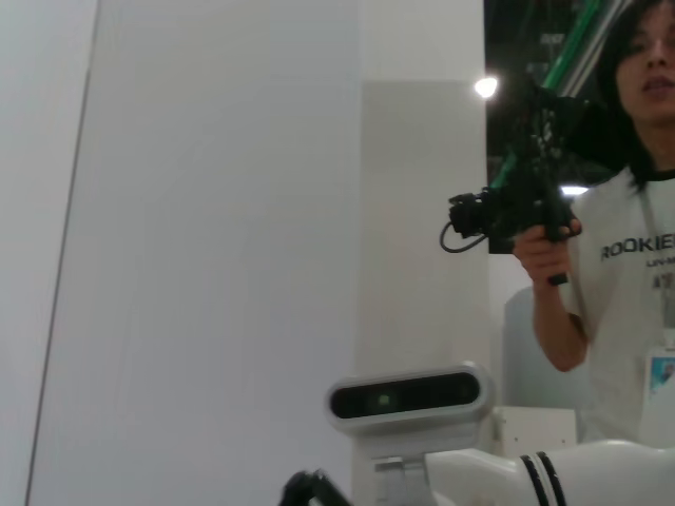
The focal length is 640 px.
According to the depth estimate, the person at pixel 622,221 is 107.3 cm from the camera.
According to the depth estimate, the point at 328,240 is 81.9 cm from the camera.
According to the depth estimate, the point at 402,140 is 188.3 cm from the camera.
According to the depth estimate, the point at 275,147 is 86.0 cm from the camera.
